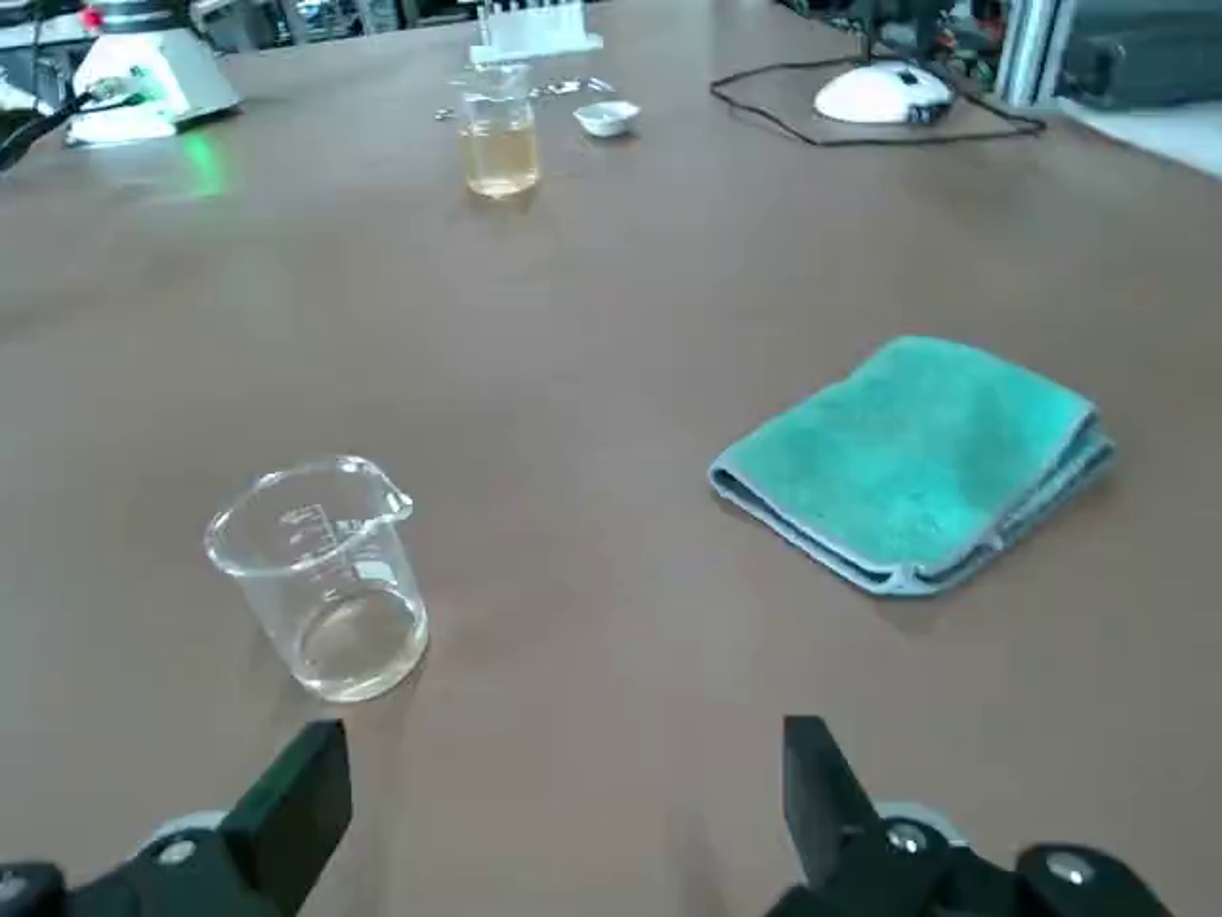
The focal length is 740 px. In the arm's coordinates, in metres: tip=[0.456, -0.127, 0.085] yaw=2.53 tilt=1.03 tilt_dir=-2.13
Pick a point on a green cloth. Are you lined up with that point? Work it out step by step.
Green cloth: pixel (905, 472)
Spot straight below the gripper: (610, 898)
Error right in the picture ≈ 0.129 m
Error up in the picture ≈ 0.160 m
Picture right, in the arm's axes = (cos(yaw), sin(yaw)) = (cos(2.53), sin(2.53)) = (-0.819, 0.574)
Picture up, in the arm's axes = (-sin(yaw), cos(yaw)) = (-0.574, -0.819)
Move = error right × picture right + error up × picture up = 0.129 × (-0.819, 0.574) + 0.160 × (-0.574, -0.819) = (-0.197, -0.057) m
Goal = tip + move = (0.456, -0.127) + (-0.197, -0.057) = (0.259, -0.184) m
Distance to move = √((-0.197)² + (-0.057)²) = 0.205 m
Lined up (within 0.02 m)? 0.205 ≥ 0.02, so no
